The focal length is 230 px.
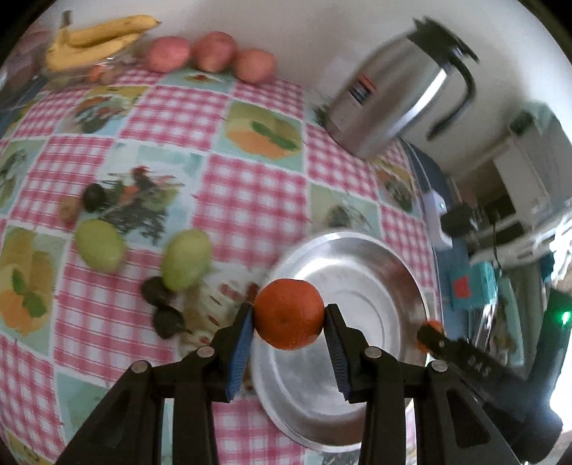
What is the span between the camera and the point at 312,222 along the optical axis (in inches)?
10.31

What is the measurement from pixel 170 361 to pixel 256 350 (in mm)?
77

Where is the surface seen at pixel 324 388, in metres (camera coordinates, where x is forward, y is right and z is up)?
(0.190, 0.040, -0.158)

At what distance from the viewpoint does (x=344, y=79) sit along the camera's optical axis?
381 millimetres

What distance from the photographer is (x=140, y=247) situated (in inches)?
6.93

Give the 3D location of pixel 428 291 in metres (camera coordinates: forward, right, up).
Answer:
(0.309, 0.233, -0.092)

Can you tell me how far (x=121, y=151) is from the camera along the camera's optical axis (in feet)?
0.650

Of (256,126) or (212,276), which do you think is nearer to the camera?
(212,276)

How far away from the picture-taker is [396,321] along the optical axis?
0.836 feet

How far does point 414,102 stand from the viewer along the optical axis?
0.254 meters

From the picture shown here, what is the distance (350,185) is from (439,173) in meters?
0.425

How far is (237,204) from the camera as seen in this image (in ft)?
0.761

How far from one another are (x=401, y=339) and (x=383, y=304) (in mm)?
57

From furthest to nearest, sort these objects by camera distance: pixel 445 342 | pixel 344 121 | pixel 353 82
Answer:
1. pixel 344 121
2. pixel 353 82
3. pixel 445 342

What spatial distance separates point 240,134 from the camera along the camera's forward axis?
0.886 feet

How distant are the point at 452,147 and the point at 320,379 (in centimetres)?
65.3

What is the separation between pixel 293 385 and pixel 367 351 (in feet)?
0.483

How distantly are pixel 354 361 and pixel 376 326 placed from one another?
20.4cm

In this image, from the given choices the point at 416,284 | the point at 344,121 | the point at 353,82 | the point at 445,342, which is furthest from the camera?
the point at 344,121

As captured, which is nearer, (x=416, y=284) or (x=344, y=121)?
(x=416, y=284)

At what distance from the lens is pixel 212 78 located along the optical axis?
0.998 ft

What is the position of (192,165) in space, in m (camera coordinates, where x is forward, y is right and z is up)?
(0.229, -0.102, 0.075)
